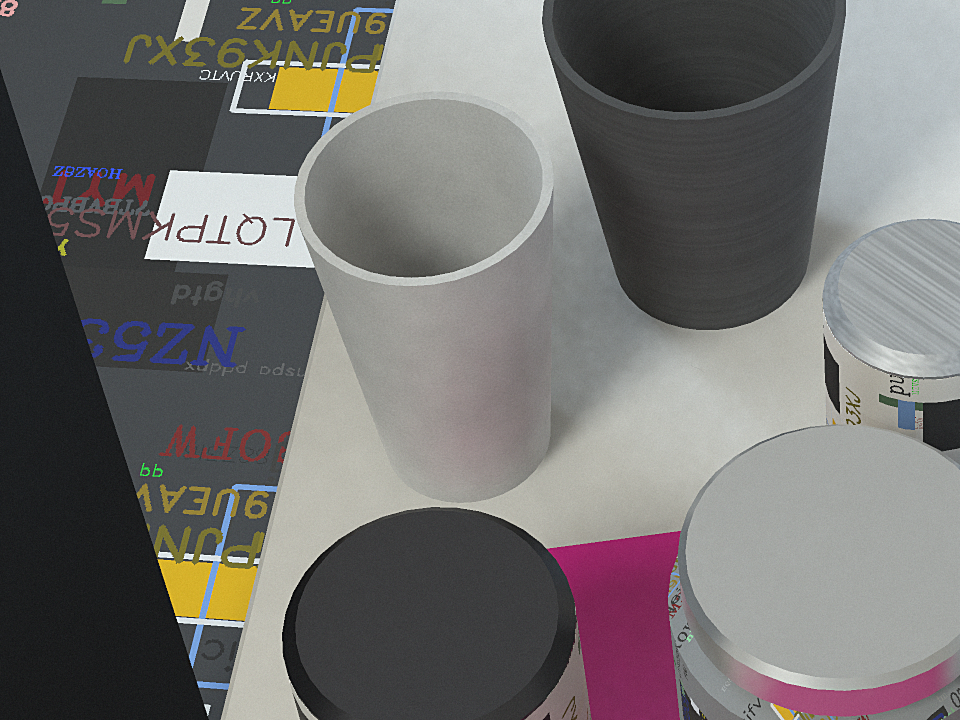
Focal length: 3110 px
Measured from the camera, the cup at 704,176 is 90cm away.
The distance separating the spot at 92,213 and the cup at 704,176 is roughly 103cm.
The distance from the spot at 564,246 to the spot at 639,3 is 9cm.
